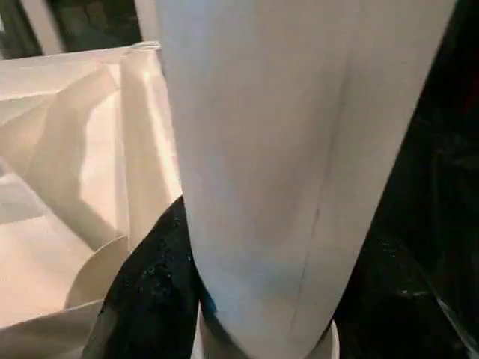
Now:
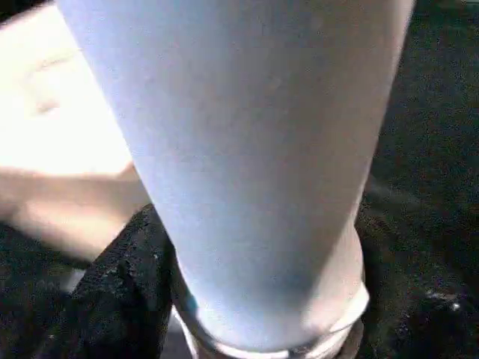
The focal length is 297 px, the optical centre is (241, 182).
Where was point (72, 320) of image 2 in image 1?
on the gripper
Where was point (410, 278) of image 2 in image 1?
on the gripper
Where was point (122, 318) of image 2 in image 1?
on the gripper
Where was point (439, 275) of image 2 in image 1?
on the gripper
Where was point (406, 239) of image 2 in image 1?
on the gripper
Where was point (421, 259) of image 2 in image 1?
on the gripper
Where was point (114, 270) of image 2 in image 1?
on the gripper
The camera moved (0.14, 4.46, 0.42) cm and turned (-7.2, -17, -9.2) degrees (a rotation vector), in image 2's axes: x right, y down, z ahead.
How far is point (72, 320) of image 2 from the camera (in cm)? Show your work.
Same point in image 1: it moves with the camera, so can't triangulate
Depth: about 6.1 cm
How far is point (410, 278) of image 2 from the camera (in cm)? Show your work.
Same point in image 1: it moves with the camera, so can't triangulate
Depth: about 6.6 cm
